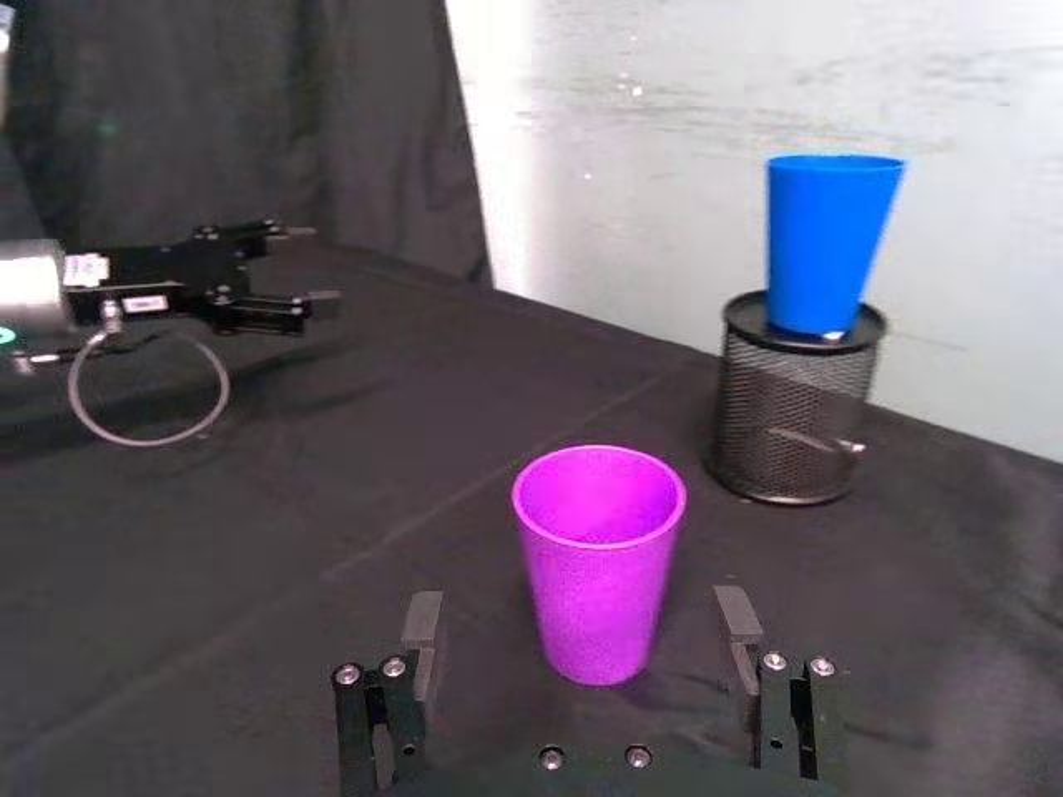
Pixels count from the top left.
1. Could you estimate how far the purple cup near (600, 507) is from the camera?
28.3 cm
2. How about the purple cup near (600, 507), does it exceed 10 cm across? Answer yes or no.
No
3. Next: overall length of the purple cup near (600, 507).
9.3 cm
